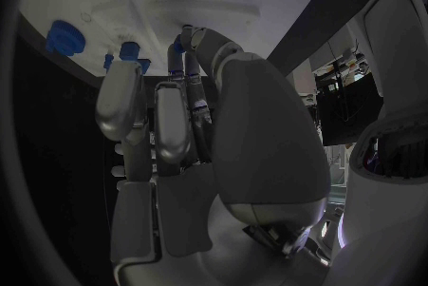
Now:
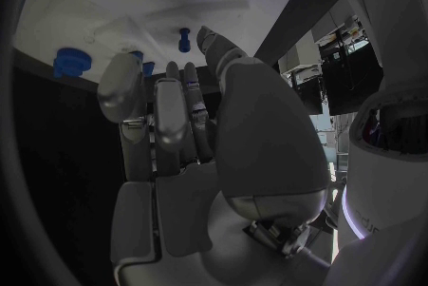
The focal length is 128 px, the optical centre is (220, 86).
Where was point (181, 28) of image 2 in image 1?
[185, 24]
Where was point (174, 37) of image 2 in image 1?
[175, 33]
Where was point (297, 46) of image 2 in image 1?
[294, 73]
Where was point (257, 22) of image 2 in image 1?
[264, 35]
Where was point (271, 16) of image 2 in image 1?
[279, 31]
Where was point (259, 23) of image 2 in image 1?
[266, 36]
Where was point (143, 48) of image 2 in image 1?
[141, 41]
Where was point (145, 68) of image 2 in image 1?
[140, 65]
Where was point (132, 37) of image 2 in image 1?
[131, 24]
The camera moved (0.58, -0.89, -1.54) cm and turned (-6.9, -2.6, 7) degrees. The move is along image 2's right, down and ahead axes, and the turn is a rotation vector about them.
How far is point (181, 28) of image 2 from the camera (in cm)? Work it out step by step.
Match in image 1: (185, 24)
Lens distortion: too large to triangulate
Depth ≈ 13.2 cm
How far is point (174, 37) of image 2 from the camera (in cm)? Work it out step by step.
Match in image 1: (175, 33)
Lens distortion: too large to triangulate
Depth ≈ 14.7 cm
